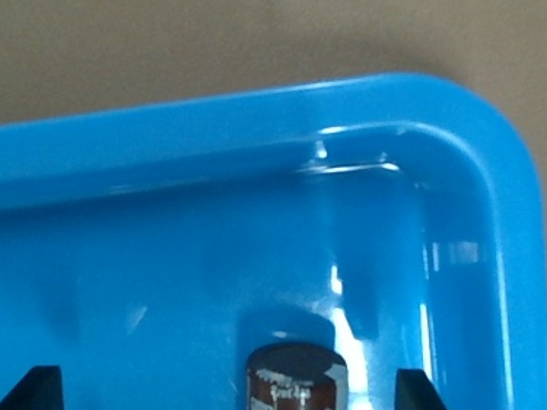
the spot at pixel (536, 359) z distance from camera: 0.15 m.
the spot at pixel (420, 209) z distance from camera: 0.17 m.
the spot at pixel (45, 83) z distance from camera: 0.17 m.
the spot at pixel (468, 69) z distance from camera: 0.17 m.
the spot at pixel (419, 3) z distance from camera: 0.16 m.
